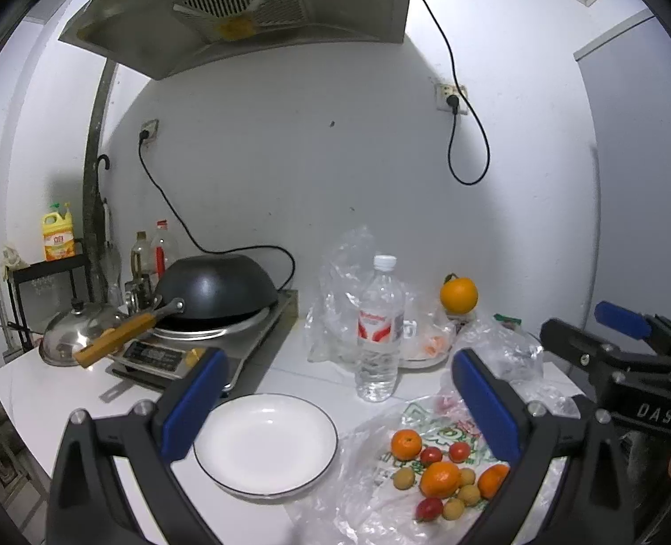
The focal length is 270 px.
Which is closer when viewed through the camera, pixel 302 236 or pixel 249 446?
pixel 249 446

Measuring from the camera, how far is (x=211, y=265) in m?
0.519

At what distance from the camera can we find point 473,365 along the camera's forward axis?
0.300ft

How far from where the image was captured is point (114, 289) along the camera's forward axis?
796 millimetres

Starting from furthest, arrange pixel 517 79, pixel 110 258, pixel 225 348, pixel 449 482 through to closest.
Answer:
1. pixel 110 258
2. pixel 517 79
3. pixel 225 348
4. pixel 449 482

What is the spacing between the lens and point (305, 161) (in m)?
0.681

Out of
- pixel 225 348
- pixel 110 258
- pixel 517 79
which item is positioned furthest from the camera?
pixel 110 258

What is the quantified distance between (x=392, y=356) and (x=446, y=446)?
157mm

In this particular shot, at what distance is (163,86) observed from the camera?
676 mm

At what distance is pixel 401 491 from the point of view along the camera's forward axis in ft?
0.724

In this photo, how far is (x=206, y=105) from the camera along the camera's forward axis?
678 millimetres

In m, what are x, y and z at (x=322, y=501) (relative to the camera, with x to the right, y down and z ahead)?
(-0.014, 0.238, 0.207)

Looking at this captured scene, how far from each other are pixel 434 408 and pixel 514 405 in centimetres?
31.4

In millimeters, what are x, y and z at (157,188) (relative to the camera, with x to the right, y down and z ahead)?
(-606, -285, 750)

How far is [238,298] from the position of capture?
51.0 centimetres

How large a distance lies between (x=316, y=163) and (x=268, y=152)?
0.469 feet

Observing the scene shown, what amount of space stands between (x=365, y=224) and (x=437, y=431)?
519mm

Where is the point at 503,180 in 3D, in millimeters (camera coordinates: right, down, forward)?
(464, -256, 619)

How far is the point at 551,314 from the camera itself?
0.666m

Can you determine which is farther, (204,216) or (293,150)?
(204,216)

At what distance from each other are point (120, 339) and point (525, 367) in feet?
2.002

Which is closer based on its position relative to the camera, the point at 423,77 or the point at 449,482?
the point at 449,482

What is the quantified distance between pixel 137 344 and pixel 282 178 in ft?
1.773
